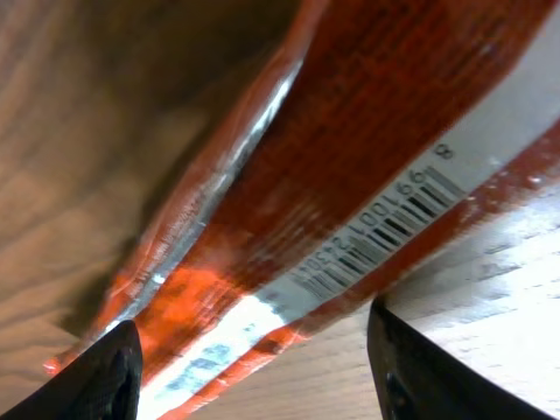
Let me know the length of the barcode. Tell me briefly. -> That's around 3.8 cm.
